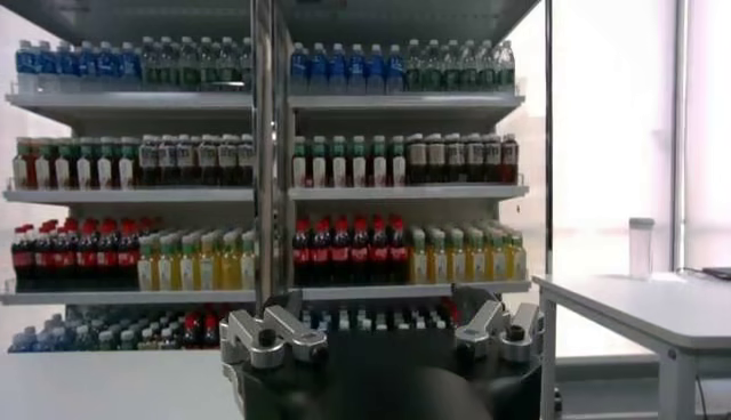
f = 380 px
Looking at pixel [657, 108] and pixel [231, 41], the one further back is pixel [657, 108].
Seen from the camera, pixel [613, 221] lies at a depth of 1.98 m.
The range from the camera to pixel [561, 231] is 1.96 m.
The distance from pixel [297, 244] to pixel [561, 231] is 1.39 m.
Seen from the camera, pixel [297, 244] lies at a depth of 1.35 m.
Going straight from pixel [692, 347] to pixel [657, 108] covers 1.76 m.
